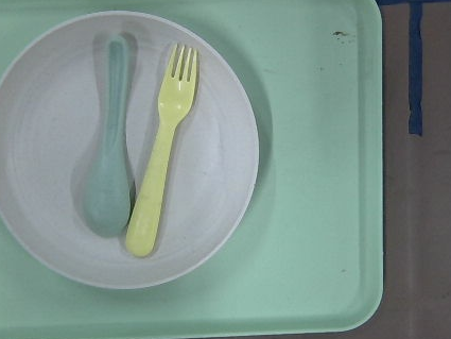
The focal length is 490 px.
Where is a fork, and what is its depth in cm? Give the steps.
Position in the image: (176, 92)
Opposite edges: (136, 255), (188, 46)
Size in pixels = √((188 − 136)² + (255 − 46)²) = 215 px
True size ≈ 15.9 cm
Distance from the camera = focal length × true size ÷ size in pixels = 490 × 15.9 ÷ 215 = 36.2 cm
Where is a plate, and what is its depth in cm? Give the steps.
Position in the image: (42, 124)
Opposite edges: (120, 11), (120, 287)
Size in pixels = 287 − 11 = 276 px
True size ≈ 20.1 cm
Distance from the camera = focal length × true size ÷ size in pixels = 490 × 20.1 ÷ 276 = 35.7 cm
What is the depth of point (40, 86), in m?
0.362
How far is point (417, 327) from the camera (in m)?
0.392
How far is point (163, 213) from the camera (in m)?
0.380
